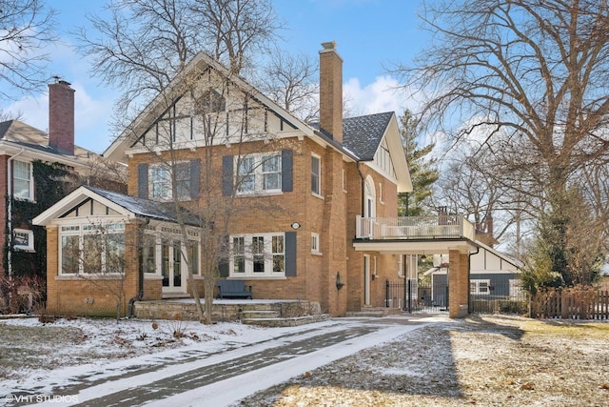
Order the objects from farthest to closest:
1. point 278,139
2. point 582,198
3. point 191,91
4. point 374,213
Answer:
point 374,213 > point 278,139 > point 191,91 > point 582,198

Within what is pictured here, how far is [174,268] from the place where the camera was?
21109mm

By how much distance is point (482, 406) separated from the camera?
739 cm

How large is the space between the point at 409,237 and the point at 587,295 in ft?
22.6

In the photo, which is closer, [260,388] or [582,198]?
[260,388]

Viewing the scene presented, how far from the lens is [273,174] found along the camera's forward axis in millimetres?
21797

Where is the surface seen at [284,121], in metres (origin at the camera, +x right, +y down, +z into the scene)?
(-0.69, -2.89, 21.27)

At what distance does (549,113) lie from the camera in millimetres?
11062

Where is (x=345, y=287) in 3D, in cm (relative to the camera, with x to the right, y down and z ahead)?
(168, 339, 2438)

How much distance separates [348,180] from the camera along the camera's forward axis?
25.4 m

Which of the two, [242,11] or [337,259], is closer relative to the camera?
[242,11]

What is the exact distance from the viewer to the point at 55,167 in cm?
2631

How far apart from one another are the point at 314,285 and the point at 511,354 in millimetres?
10293

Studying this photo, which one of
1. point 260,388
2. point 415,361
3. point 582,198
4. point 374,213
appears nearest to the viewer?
point 260,388

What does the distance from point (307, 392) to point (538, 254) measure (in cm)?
1956

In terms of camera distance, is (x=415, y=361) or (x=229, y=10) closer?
(x=415, y=361)

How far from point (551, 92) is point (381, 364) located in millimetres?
6512

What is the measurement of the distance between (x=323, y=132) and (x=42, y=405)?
670 inches

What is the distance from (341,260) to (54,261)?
10.5 metres

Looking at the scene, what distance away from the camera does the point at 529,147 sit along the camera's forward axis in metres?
11.2

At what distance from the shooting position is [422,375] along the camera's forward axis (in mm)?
9484

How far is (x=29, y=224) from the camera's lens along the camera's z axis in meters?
25.0

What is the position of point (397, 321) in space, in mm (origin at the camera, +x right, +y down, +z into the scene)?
(3228, 4105, 20938)
